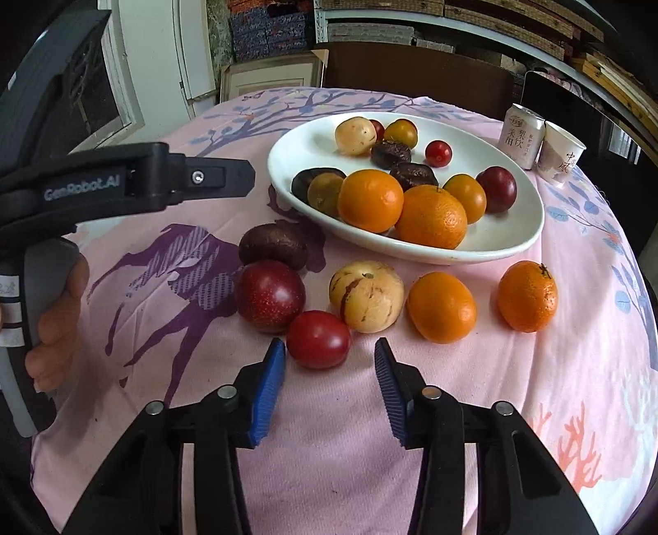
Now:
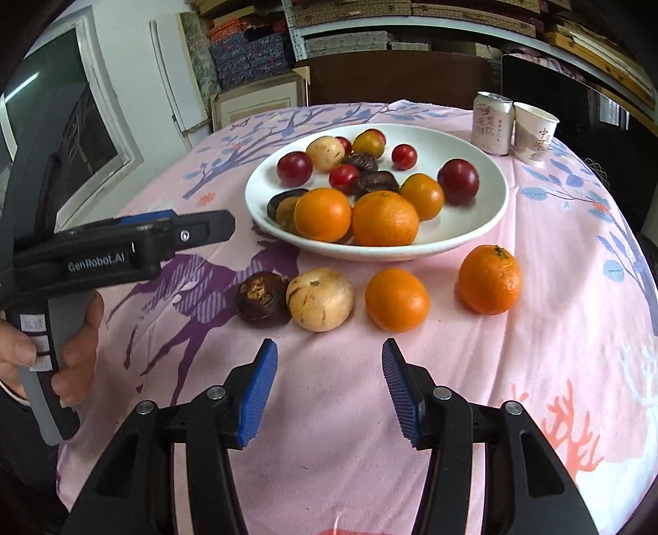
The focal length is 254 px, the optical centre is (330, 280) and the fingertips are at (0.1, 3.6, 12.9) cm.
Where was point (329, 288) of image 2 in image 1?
[389, 283]
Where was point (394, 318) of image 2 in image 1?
[443, 326]
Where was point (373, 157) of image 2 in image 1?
[408, 148]
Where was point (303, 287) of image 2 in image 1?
[362, 279]
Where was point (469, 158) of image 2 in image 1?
[508, 167]
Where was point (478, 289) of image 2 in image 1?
[520, 306]
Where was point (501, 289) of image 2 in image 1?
[544, 309]
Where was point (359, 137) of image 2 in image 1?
[393, 125]
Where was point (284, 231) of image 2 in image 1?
[318, 211]
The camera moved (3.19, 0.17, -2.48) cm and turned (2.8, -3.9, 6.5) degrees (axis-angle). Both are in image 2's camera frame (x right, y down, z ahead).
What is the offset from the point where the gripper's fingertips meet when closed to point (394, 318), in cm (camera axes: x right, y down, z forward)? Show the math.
Match in image 1: (443, 326)
Lens distortion: too large to triangulate
Estimated depth: about 13.6 cm
Right of the camera = (x - centre x) * depth / focal length = (394 - 330) * 13.6 / 254 = 3.4 cm
Down from the camera = (y - centre y) * depth / focal length = (318 - 280) * 13.6 / 254 = 2.0 cm
From the fingertips = (right, down, depth) - fingertips = (3.4, 2.0, 13.6) - (0.1, 3.6, 12.9) = (3.3, -1.6, 0.7) cm
Would closing now pinch that exact spot? maybe
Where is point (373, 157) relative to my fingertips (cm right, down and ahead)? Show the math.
Match in image 1: (408, 148)
Lens distortion: too large to triangulate
Estimated depth: about 24.3 cm
Right of the camera: about 4.5 cm
Down from the camera: about -13.0 cm
From the fingertips = (right, down, depth) - fingertips = (4.5, -13.0, 24.3) - (0.1, 3.6, 12.9) = (4.4, -16.6, 11.4) cm
Would closing now pinch that exact spot? no
